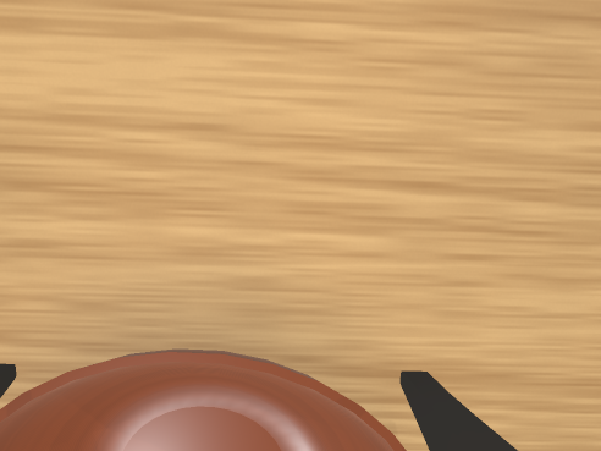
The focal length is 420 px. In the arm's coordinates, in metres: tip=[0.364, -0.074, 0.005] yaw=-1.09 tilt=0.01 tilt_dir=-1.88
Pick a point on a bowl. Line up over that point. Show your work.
Bowl: pixel (182, 450)
Spot straight below the gripper: (212, 361)
Offset right in the picture ≈ -0.016 m
Offset up in the picture ≈ -0.066 m
Picture right, in the arm's axes = (cos(yaw), sin(yaw)) = (cos(-1.09), sin(-1.09)) = (0.462, -0.887)
Picture up, in the arm's axes = (-sin(yaw), cos(yaw)) = (0.887, 0.462)
Move = offset right × picture right + offset up × picture up = -0.016 × (0.462, -0.887) + (-0.066) × (0.887, 0.462) = (-0.066, -0.016) m
Target = tip + move = (0.364, -0.074) + (-0.066, -0.016) = (0.298, -0.090) m
Distance to move = √((-0.066)² + (-0.016)²) = 0.068 m
Lined up before moving (within 0.02 m)? 0.068 ≥ 0.02, so no
